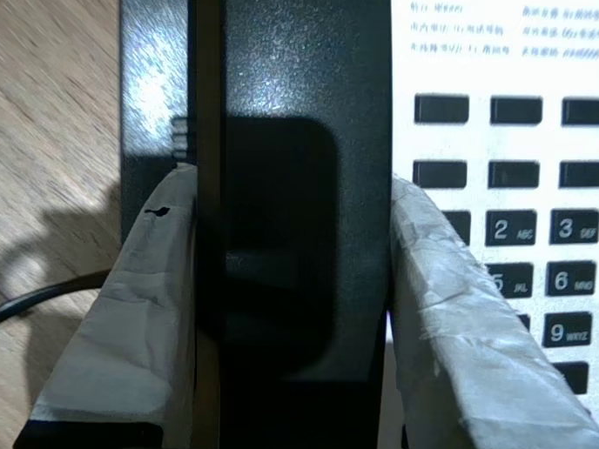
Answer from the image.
Checking: how far is point (82, 1) from my camera right now (centimeters)? Answer in a sentence. It's roughly 17.6 cm from the lens.
When you look at this picture and think about how far things are from the camera, which would you say is nearer, point (104, 359) or point (227, 128)? Answer in a sentence. Point (104, 359) is closer to the camera.
distance camera the phone handset at (299, 69)
(in centimeters) Answer in a sentence. It's roughly 11.5 cm from the lens.
Compute the depth of point (41, 215) in camera coordinates. (in centimeters) Answer in a sentence. It's 17.7 cm away.
